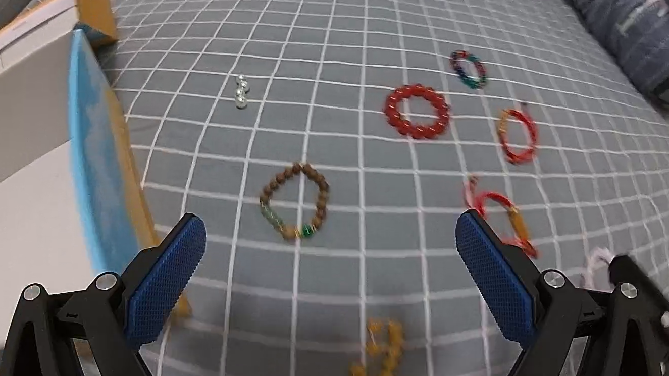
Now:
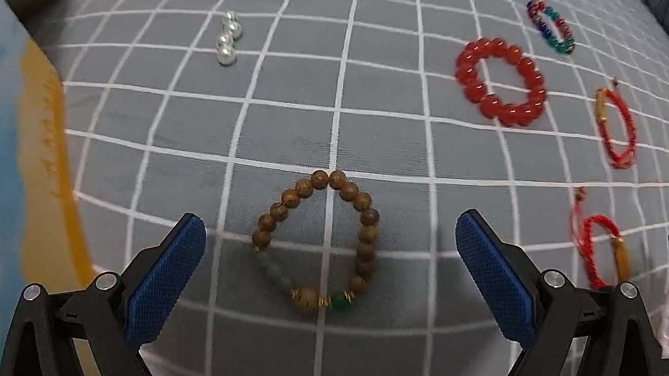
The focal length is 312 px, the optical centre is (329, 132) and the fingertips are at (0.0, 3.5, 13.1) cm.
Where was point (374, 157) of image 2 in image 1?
[328, 157]
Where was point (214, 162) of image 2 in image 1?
[237, 161]
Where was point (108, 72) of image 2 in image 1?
[161, 110]
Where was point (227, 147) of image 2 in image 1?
[245, 153]
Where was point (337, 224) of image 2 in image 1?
[306, 192]
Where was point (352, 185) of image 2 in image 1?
[314, 171]
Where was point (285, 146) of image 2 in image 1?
[277, 152]
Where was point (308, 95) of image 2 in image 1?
[290, 125]
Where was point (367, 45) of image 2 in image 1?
[326, 94]
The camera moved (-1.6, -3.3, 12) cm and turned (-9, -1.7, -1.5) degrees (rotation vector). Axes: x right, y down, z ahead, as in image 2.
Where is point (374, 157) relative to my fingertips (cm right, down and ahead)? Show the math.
Same point in image 1: (328, 157)
Lens distortion: small
Corrected for the turn = (328, 157) rotated by (9, 1.7, 1.5) degrees = (337, 108)
Shift in y = 108 - 157 = -49 px
Pixels from centre = 108 - 132 = -24 px
Depth = (focal length × move down - pixels from centre × move ahead) / shift = (312 × (-3.3) - (-24) × 12) / (-49) = (-1029.6 - (-288)) / (-49) = -741.6 / (-49) = 15.1 cm
Right of the camera = (x - centre x) × depth / focal length = (374 - 329) × 15.1 / 312 = 2.2 cm
Down from the camera = (y - centre y) × depth / focal length = (157 - 132) × 15.1 / 312 = 1.2 cm
Offset = (right, down, depth) - fingertips = (2.2, 1.2, 15.1) - (0.0, 3.5, 13.1) = (2.2, -2.3, 2.0) cm
Between the fingers? no
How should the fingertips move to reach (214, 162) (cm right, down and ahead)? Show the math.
Same point in image 1: (237, 161)
Lens distortion: small
Corrected for the turn = (237, 161) rotated by (9, 1.7, 1.5) degrees = (247, 110)
Shift in y = 110 - 162 = -52 px
Pixels from centre = 110 - 132 = -22 px
Depth = (focal length × move down - pixels from centre × move ahead) / shift = (312 × (-3.3) - (-22) × 12) / (-52) = (-1029.6 - (-264)) / (-52) = -765.6 / (-52) = 14.7 cm
Right of the camera ≈ -5.7 cm
Down from the camera ≈ 1.5 cm
Offset = (right, down, depth) - fingertips = (-5.7, 1.5, 14.7) - (0.0, 3.5, 13.1) = (-5.7, -2.0, 1.6) cm
Between the fingers? no
